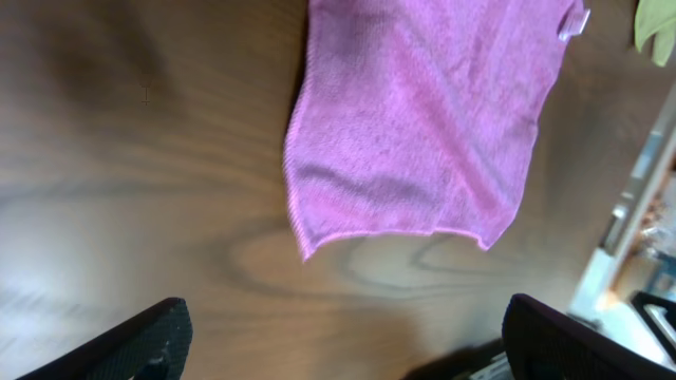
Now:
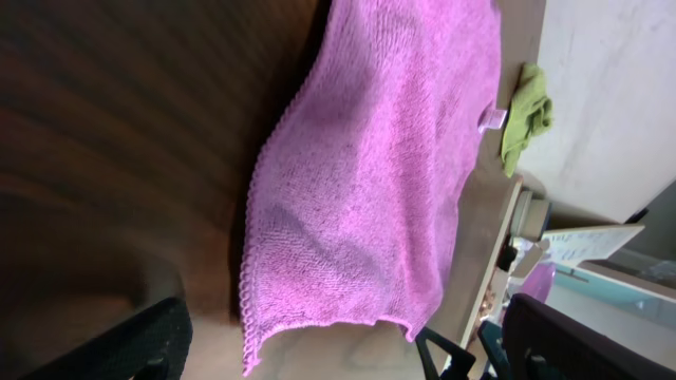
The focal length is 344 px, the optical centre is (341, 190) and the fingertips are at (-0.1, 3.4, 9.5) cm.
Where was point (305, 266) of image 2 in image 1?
[336, 197]
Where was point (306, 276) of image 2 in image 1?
[340, 203]
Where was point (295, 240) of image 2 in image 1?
[323, 182]
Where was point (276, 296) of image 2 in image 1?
[326, 216]
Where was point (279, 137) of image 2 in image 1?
[295, 126]
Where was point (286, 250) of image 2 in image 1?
[319, 189]
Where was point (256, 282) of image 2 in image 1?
[302, 209]
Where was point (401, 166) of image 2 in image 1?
[426, 111]
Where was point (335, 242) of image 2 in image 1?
[369, 178]
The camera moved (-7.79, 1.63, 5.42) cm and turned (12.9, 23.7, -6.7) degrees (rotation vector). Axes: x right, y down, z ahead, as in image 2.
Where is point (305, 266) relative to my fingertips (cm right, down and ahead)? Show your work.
Same point in image 1: (336, 197)
Lens distortion: small
Corrected for the turn = (336, 197) rotated by (-12.9, -23.7, 6.7) degrees = (175, 272)
Disparity in x = 175 - 305 = -130 px
Pixels from centre = 175 - 341 = -166 px
Depth = (focal length * move right - pixels from centre * move ahead) / disparity = (344 * (-7.79) - (-166) * 5.42) / (-130) = (-2679.76 - (-899.72)) / (-130) = -1780.04 / (-130) = 13.7 cm
Right of the camera = (x - centre x) * depth / focal length = (305 - 341) * 13.7 / 344 = -1.4 cm
Down from the camera = (y - centre y) * depth / focal length = (266 - 190) * 13.7 / 344 = 3.0 cm
From the fingertips = (right, down, depth) - fingertips = (-1.4, 3.0, 13.7) - (-0.1, 3.4, 9.5) = (-1.3, -0.4, 4.2) cm
Between the fingers? no
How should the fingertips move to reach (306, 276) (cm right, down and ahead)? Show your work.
Same point in image 1: (340, 203)
Lens distortion: small
Corrected for the turn = (340, 203) rotated by (-12.9, -23.7, 6.7) degrees = (179, 279)
Disparity in x = 179 - 306 = -127 px
Pixels from centre = 179 - 341 = -162 px
Depth = (focal length * move right - pixels from centre * move ahead) / disparity = (344 * (-7.79) - (-162) * 5.42) / (-127) = (-2679.76 - (-878.04)) / (-127) = -1801.72 / (-127) = 14.2 cm
Right of the camera = (x - centre x) * depth / focal length = (306 - 341) * 14.2 / 344 = -1.4 cm
Down from the camera = (y - centre y) * depth / focal length = (276 - 190) * 14.2 / 344 = 3.6 cm
From the fingertips = (right, down, depth) - fingertips = (-1.4, 3.6, 14.2) - (-0.1, 3.4, 9.5) = (-1.3, 0.2, 4.7) cm
Between the fingers? no
